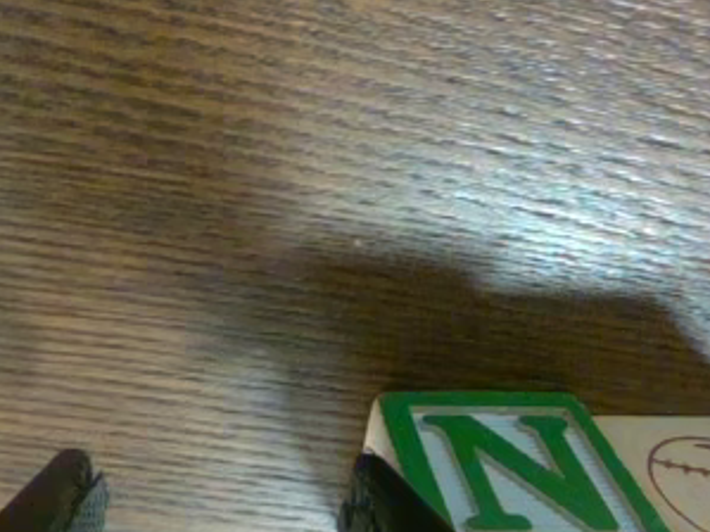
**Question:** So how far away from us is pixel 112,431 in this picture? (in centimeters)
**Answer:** 10.7 cm

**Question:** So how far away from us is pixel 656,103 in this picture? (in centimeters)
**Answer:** 9.7 cm

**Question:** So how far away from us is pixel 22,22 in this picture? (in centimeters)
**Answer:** 7.7 cm

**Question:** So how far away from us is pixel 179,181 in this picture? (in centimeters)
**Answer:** 9.0 cm

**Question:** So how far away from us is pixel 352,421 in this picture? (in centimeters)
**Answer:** 11.4 cm

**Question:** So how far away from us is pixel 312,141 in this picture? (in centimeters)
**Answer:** 9.1 cm

